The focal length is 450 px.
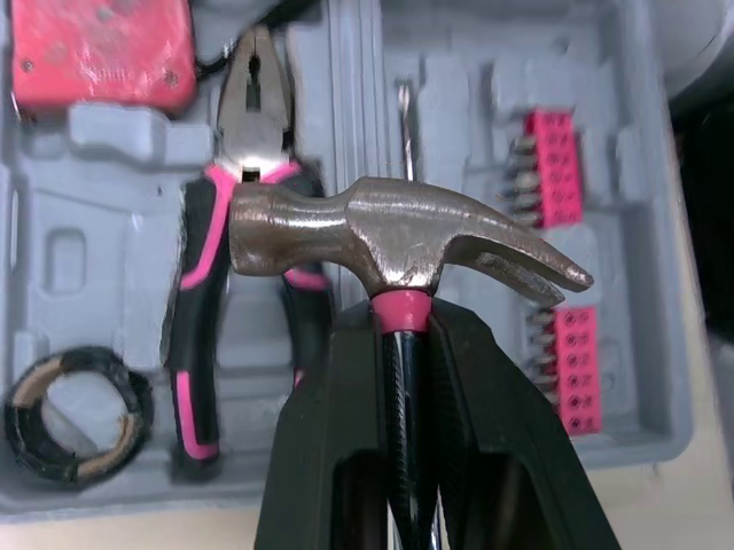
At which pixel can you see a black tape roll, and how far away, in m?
(76,408), 0.155 m

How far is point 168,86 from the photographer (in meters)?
0.156

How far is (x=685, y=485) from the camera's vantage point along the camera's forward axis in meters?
0.172

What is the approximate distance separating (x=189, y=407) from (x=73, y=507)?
0.163 ft

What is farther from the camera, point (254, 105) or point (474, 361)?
point (254, 105)

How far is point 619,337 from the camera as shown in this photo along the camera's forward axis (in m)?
0.169

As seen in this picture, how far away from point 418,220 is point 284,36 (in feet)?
0.402

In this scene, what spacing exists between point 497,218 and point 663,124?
0.131m

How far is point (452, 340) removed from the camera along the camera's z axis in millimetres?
76

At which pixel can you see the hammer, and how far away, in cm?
(390,235), 8.9 cm

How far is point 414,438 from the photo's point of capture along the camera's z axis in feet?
0.249

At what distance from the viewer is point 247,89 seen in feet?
0.539

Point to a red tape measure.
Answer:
(96, 45)

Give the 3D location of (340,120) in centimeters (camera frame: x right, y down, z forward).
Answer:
(-0.8, -5.5, 16.0)

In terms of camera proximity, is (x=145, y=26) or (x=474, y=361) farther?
(x=145, y=26)

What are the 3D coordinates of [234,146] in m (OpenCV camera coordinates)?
(-0.045, -0.046, 0.161)

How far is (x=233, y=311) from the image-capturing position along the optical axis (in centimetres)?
16.2

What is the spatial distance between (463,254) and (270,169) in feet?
0.297

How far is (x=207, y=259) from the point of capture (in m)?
0.154

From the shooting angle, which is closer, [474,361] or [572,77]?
[474,361]
